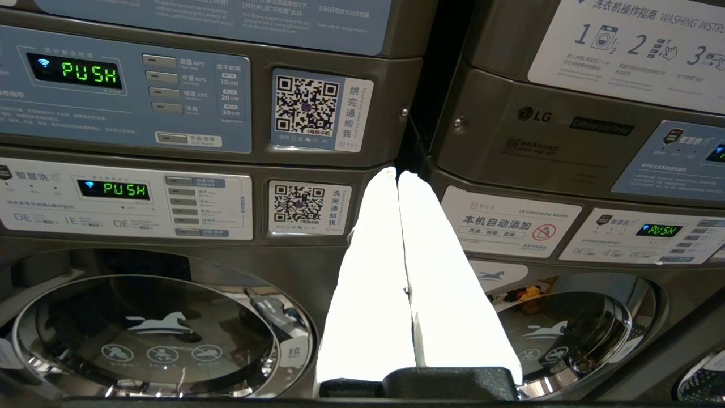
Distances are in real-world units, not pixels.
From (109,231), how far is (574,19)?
55.5 cm

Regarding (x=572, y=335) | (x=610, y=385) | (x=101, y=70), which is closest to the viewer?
(x=101, y=70)

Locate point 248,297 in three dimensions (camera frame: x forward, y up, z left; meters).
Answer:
(0.580, -0.140, 0.177)

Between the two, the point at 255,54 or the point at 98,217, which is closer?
the point at 255,54

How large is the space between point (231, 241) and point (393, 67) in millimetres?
296

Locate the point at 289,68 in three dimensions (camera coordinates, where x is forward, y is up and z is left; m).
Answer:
(0.352, 0.132, 0.068)

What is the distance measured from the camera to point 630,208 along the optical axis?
1.667 feet

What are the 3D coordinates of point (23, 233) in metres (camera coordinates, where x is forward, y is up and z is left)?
(0.444, -0.032, 0.406)

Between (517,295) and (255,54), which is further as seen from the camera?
(517,295)

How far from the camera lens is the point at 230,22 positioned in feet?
1.04

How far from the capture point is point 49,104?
34.4 cm

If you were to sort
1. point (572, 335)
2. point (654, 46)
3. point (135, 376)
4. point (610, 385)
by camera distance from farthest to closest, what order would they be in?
point (610, 385) > point (572, 335) > point (135, 376) > point (654, 46)

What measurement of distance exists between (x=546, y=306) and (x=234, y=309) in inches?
22.09

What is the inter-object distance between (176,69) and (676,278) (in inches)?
32.56

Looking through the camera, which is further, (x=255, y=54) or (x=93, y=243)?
(x=93, y=243)

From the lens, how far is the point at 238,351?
689mm

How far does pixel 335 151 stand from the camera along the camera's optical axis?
1.380 feet

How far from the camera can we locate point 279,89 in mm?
364

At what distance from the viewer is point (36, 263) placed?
0.49 meters

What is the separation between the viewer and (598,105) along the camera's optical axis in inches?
15.67

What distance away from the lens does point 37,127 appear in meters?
0.36

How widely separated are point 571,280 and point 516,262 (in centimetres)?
13.6

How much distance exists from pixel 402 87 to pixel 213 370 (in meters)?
0.64
